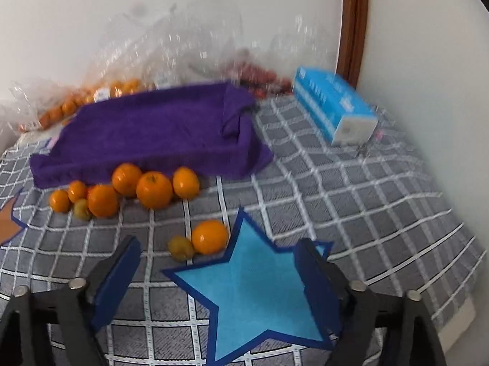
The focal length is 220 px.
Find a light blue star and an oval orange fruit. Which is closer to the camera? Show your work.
Light blue star: pixel (251, 289), depth ~ 18.3 cm
Oval orange fruit: pixel (125, 176), depth ~ 25.2 cm
Depths: 18.3 < 25.2
Closer: light blue star
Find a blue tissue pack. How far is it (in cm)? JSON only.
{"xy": [344, 118], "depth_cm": 26.6}
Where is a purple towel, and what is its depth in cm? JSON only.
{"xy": [201, 128], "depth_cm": 35.3}
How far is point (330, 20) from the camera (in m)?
0.422
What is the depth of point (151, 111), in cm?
40.6
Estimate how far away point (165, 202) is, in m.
0.247
